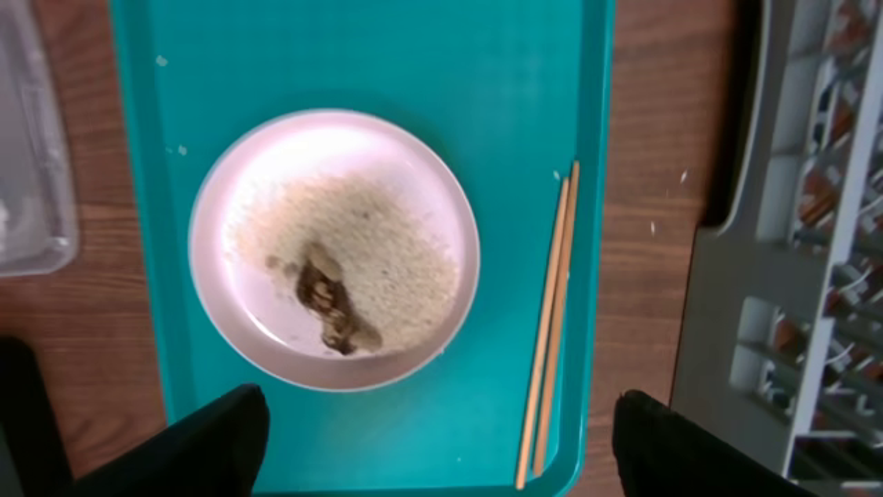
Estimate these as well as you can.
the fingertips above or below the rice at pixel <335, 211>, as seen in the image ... below
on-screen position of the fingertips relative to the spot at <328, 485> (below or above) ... above
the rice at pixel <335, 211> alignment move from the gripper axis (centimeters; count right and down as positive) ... (-6.9, 3.4)
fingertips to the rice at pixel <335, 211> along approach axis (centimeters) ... 20.2
